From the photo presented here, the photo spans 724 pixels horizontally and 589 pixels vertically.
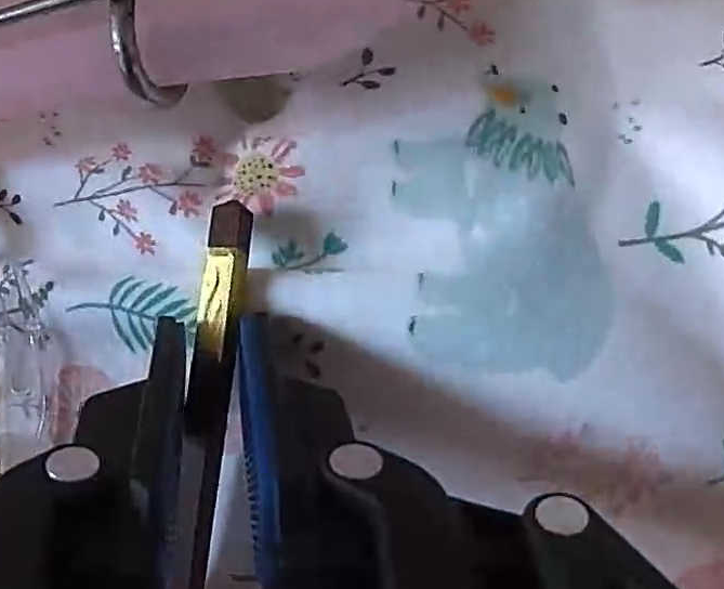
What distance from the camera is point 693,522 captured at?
10.2 cm

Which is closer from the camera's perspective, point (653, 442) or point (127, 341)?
point (653, 442)

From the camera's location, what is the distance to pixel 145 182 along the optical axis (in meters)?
0.139

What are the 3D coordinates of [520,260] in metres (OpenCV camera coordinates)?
(0.030, -0.006, 0.122)

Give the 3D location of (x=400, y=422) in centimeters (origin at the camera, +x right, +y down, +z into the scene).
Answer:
(0.8, 2.3, 12.1)

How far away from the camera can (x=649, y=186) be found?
0.394 feet

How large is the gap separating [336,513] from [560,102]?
89 mm

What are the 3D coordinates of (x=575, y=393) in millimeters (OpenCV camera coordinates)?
(38, 18, 115)

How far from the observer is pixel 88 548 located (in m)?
0.071

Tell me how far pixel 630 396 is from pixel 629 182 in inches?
1.58

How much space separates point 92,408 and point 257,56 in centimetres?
6.5

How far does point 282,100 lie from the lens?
13.8 cm

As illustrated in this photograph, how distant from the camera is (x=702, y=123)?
115mm

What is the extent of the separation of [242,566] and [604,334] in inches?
3.12

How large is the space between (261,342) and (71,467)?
42mm

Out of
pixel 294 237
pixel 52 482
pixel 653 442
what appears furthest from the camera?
pixel 294 237

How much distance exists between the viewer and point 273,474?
0.082 meters

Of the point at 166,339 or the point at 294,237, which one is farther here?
the point at 294,237

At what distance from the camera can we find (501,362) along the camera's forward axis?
119 millimetres

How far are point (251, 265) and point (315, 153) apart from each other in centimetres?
2.7

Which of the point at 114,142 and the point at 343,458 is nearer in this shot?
the point at 343,458

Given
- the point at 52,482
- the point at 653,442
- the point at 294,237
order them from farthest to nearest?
the point at 294,237 → the point at 653,442 → the point at 52,482

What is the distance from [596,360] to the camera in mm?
115
